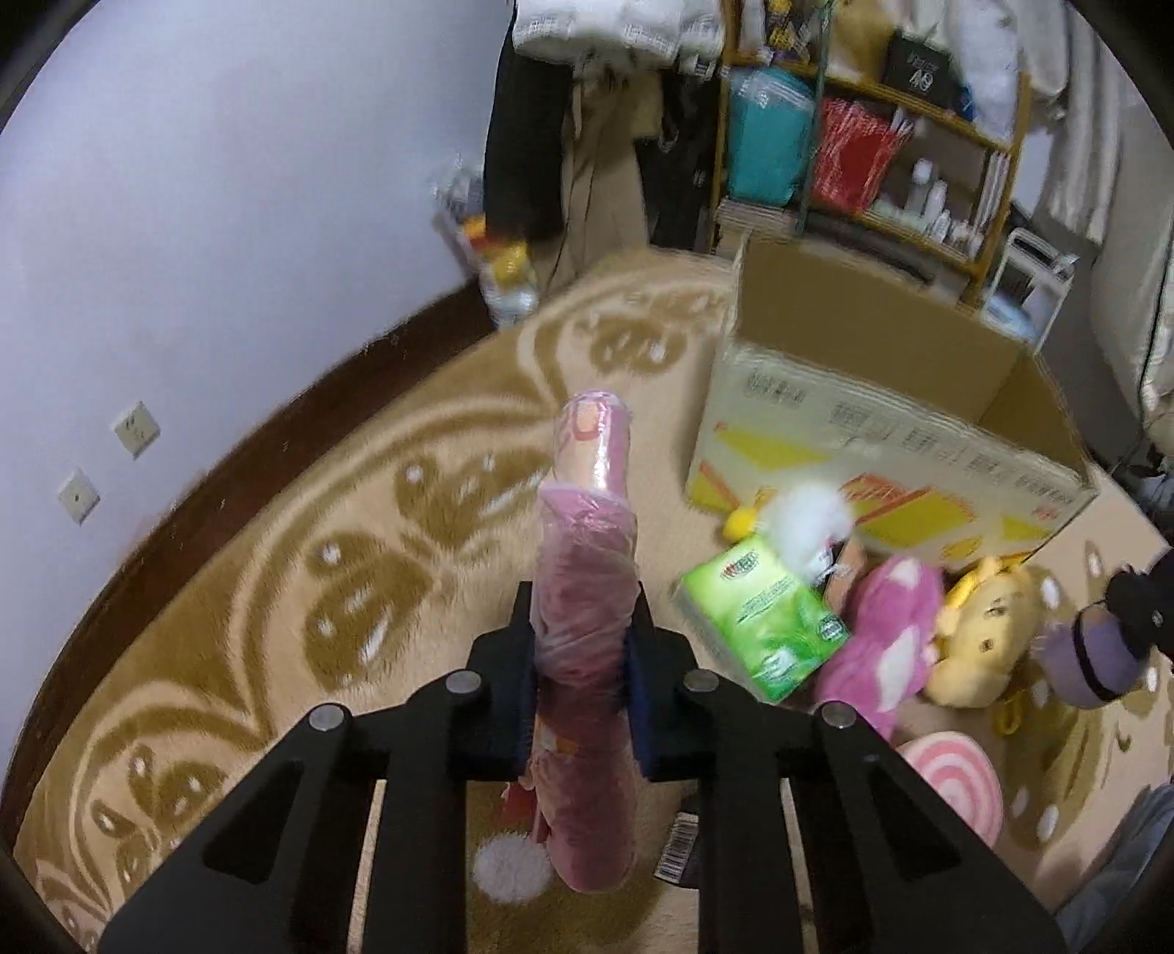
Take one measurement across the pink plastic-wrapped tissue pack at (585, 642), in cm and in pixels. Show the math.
Physical span ≈ 1.9 cm
Endpoints: (534, 642), (625, 643)
Apparent span = √((625 - 534)² + (643 - 642)²) = 91 px
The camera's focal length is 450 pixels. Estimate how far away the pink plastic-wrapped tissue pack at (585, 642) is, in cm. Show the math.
Distance = focal length × physical span / apparent span = 450 × 1.9 / 91 = 9.4 cm
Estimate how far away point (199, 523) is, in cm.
77.3
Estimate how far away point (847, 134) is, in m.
0.626
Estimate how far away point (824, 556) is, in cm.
19.7
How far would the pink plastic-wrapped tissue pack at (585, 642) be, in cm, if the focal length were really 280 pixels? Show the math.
Distance = focal length × physical span / apparent span = 280 × 1.9 / 91 = 5.8 cm
